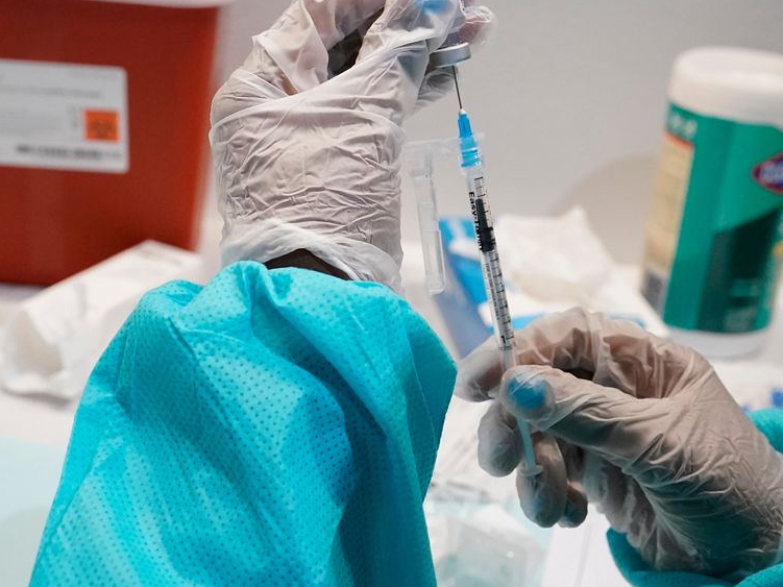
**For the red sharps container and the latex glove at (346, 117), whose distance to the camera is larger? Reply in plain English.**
The red sharps container, by depth.

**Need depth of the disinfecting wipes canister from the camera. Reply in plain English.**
957mm.

